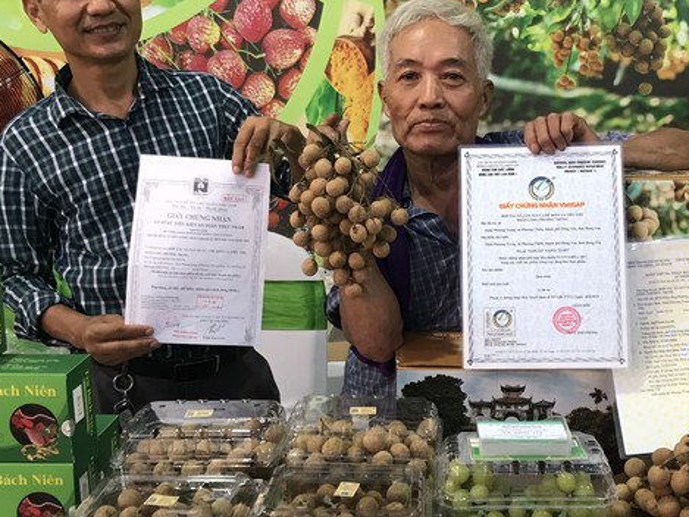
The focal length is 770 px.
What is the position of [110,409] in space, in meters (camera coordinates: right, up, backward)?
(-0.63, -0.41, -2.21)

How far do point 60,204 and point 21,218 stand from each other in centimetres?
10

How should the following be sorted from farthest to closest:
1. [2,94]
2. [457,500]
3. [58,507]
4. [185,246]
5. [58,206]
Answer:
[2,94]
[58,206]
[185,246]
[58,507]
[457,500]

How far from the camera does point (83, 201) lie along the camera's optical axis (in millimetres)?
2110

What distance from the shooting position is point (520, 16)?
3.65 metres

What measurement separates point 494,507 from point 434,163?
925 millimetres

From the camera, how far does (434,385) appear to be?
141 cm

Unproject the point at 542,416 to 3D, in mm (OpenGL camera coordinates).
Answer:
(368, -294, -1399)

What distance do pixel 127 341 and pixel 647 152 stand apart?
3.91 ft

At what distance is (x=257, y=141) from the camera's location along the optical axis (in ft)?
5.33

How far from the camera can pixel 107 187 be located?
2116 millimetres

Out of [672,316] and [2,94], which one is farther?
[2,94]

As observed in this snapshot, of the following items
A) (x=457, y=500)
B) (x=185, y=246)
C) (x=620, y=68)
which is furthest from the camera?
(x=620, y=68)

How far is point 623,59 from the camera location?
3.63 meters

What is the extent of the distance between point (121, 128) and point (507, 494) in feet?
5.06

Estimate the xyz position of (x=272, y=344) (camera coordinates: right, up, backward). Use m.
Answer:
(-0.30, -0.37, -3.36)

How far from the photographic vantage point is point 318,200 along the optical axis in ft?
4.32

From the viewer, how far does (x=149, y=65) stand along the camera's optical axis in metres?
2.33

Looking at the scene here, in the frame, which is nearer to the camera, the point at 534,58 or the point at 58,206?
the point at 58,206

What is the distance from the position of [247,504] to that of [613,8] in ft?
10.7

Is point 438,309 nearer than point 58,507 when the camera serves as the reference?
No

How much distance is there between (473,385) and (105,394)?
1217mm

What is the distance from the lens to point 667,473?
1048mm
